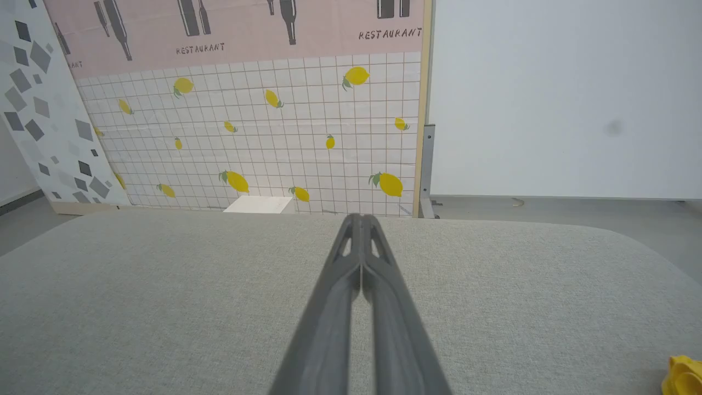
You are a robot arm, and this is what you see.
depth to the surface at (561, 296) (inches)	11.2
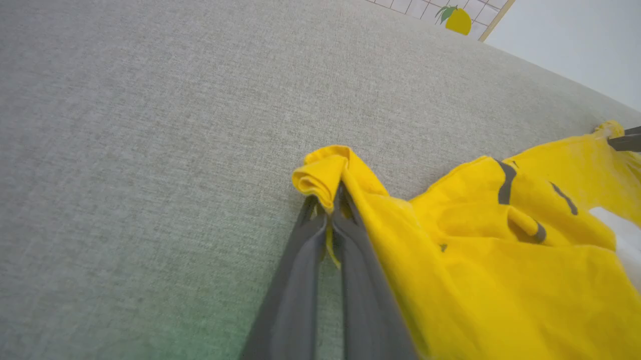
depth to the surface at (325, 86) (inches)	6.8
